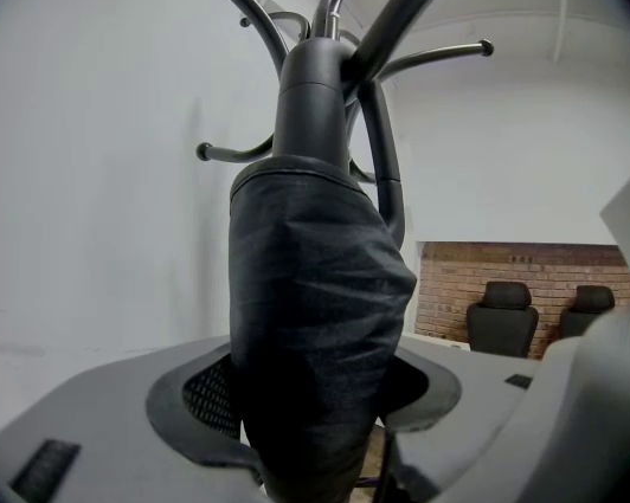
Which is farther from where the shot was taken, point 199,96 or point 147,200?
point 199,96

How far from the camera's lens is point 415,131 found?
1.298 m

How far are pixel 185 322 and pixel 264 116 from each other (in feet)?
1.878

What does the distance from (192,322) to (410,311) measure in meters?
1.472

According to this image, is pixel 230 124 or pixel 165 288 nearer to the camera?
pixel 165 288

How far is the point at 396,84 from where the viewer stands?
4.548 feet

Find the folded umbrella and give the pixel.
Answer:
[313, 328]

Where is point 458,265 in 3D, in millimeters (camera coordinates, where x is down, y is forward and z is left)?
(122, 1182, -1110)

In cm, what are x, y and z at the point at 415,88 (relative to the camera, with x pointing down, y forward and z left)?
(-164.5, 128.1, -105.1)

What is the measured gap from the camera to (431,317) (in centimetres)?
126.0

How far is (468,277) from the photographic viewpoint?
3.693 feet

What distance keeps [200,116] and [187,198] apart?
198 mm

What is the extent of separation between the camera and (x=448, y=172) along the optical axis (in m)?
1.155

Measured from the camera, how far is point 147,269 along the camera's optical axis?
25.5 cm

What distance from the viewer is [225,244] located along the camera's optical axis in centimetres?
38.1

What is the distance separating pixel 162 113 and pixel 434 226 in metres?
1.564

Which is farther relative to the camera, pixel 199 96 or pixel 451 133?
pixel 451 133

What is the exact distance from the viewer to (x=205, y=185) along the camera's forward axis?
1.087ft
